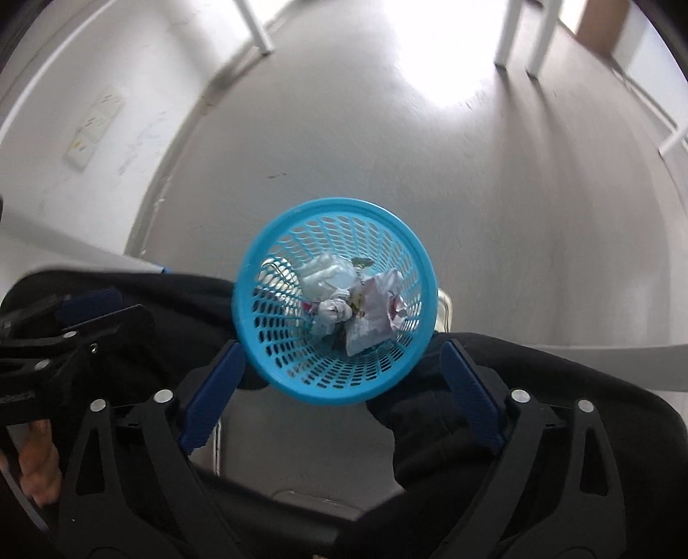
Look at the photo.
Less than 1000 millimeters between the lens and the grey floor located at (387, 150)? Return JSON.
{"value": true}

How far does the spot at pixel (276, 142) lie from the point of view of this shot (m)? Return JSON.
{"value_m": 0.708}

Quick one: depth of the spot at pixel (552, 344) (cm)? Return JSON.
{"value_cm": 46.4}

